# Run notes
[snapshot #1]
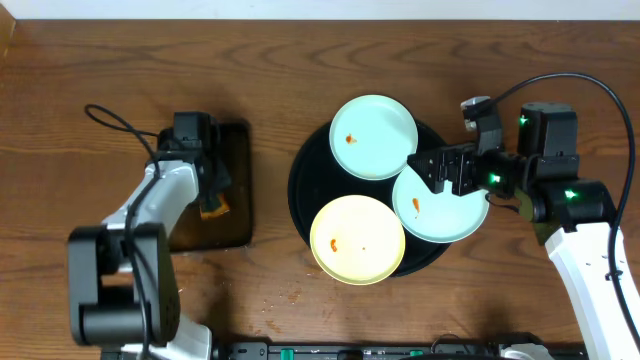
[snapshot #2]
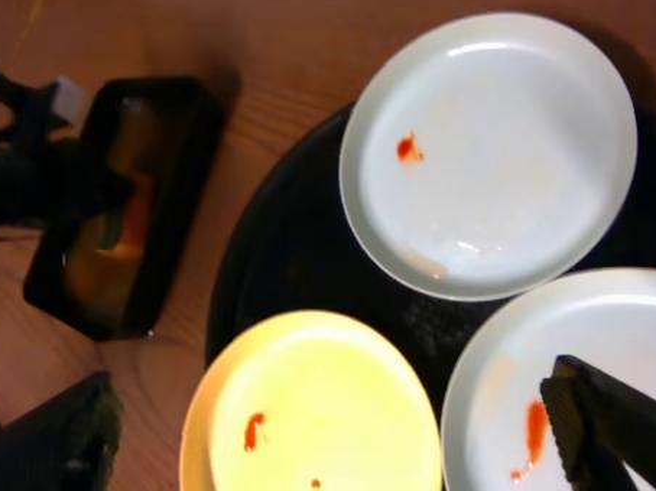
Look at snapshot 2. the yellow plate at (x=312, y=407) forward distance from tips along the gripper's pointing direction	17.6 centimeters
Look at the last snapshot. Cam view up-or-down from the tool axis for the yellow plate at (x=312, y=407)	down
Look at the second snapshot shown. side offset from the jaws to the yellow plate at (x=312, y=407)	0.7 centimeters left
